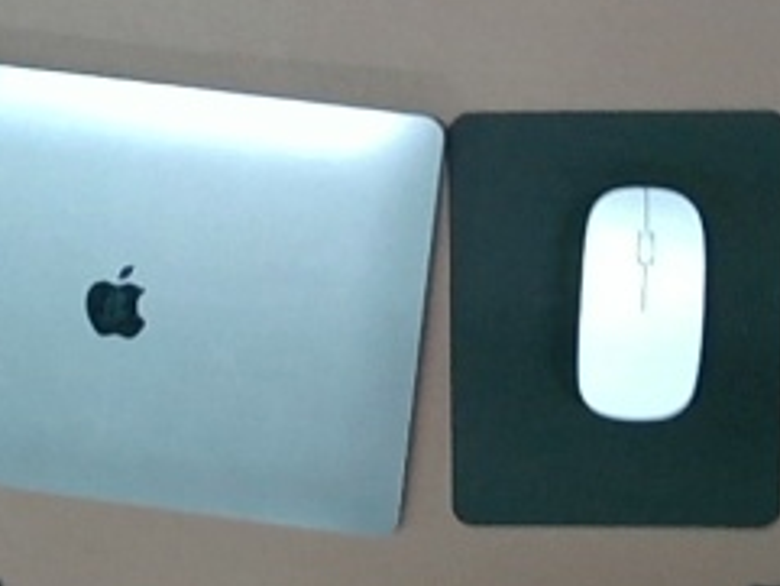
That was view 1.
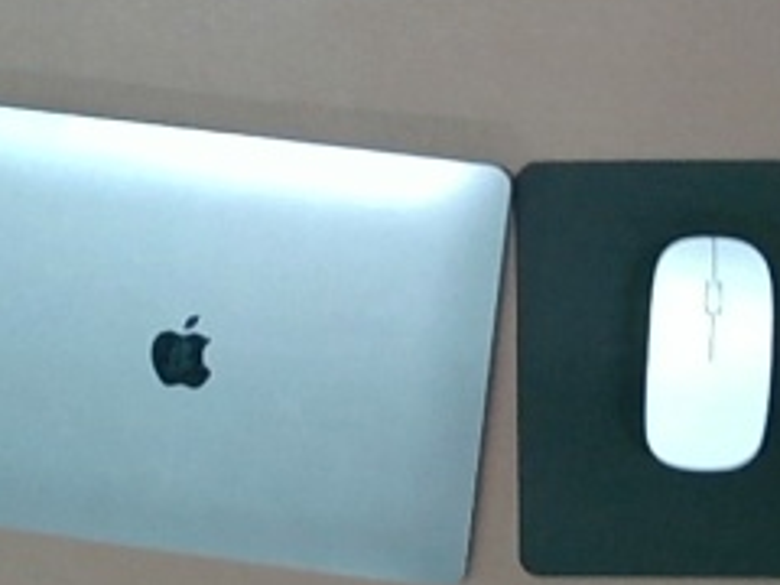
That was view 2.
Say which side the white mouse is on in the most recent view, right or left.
Right.

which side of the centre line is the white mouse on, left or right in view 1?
Right.

